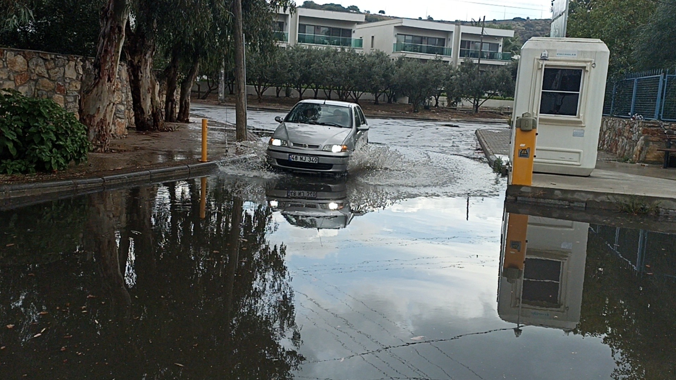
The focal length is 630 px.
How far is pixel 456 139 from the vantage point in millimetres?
26016

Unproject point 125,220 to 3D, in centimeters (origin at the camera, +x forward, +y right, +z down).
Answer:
(816, -273, 39)

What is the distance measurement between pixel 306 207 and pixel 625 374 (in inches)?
238

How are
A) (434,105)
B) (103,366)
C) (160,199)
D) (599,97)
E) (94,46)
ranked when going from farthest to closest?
(434,105) > (94,46) > (599,97) > (160,199) > (103,366)

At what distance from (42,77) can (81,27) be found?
108 inches

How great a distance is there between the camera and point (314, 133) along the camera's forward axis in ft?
42.9

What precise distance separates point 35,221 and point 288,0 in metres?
12.8

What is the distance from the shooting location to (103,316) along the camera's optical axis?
15.8 ft

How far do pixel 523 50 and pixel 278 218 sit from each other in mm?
6581

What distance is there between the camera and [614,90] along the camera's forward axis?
2085 cm

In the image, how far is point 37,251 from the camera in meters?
6.48

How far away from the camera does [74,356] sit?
409 centimetres

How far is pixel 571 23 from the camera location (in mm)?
32126

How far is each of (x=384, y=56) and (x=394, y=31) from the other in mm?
14418

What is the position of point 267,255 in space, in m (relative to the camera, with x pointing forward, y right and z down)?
(6.70, -0.74, 0.70)

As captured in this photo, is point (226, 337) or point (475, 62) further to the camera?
point (475, 62)

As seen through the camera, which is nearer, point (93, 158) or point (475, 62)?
point (93, 158)

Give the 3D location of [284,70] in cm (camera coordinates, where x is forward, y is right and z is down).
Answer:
(5193, -438, -980)

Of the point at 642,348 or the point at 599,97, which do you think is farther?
the point at 599,97

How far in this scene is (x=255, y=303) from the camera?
527 centimetres

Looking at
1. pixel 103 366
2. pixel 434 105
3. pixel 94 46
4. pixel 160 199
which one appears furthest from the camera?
pixel 434 105

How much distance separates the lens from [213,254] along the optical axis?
6.66 metres

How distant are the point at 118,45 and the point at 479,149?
12.8 meters
